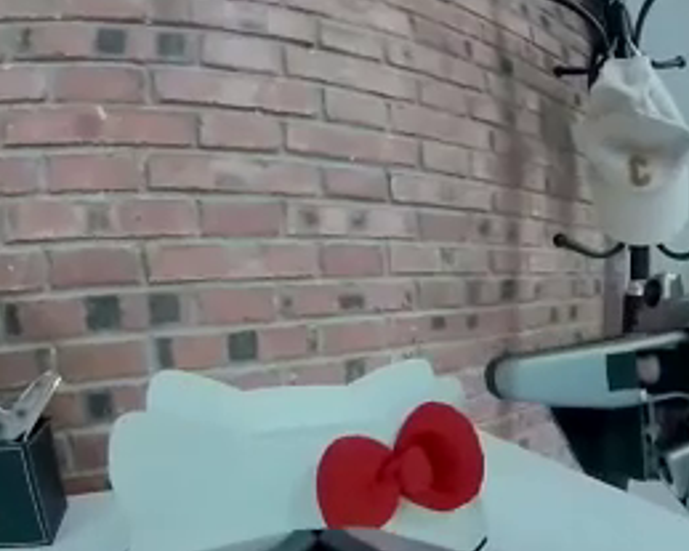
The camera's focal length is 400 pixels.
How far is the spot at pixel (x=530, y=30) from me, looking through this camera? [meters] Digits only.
0.864
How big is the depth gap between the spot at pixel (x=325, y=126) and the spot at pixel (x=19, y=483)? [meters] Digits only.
0.313
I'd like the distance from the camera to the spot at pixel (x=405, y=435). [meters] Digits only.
0.209
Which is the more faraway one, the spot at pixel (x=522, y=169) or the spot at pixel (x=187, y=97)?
spot at pixel (x=522, y=169)
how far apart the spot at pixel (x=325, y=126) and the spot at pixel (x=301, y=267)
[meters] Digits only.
0.218
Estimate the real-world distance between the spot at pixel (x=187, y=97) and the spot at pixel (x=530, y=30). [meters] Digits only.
0.814
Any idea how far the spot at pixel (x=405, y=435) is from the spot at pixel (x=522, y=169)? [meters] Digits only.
0.773
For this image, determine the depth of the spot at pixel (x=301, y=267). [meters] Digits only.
0.582
